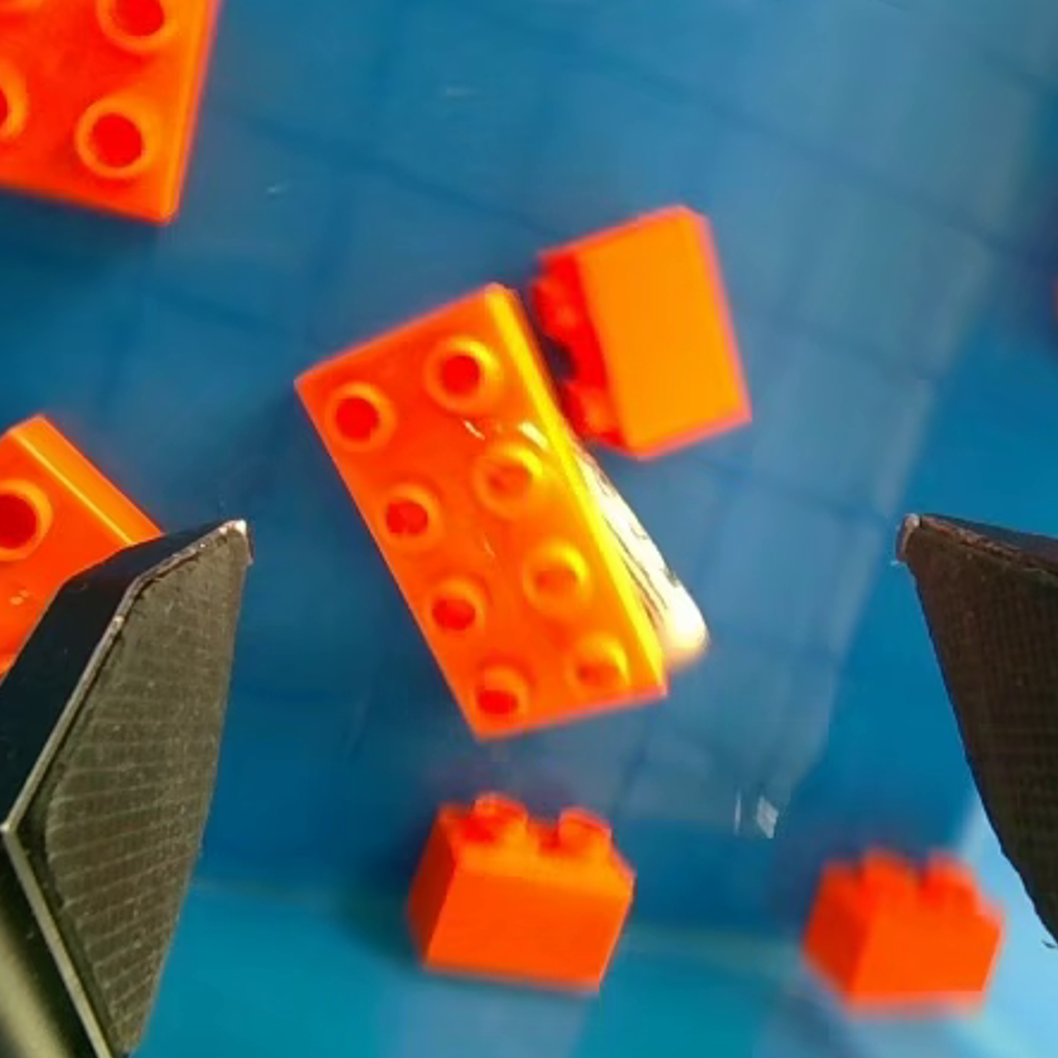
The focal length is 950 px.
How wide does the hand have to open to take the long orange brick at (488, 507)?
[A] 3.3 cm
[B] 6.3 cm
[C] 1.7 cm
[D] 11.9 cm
[A]

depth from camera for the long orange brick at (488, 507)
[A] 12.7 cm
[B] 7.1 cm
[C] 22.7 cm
[A]

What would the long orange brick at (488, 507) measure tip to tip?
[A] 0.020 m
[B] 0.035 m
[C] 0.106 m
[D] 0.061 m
[D]

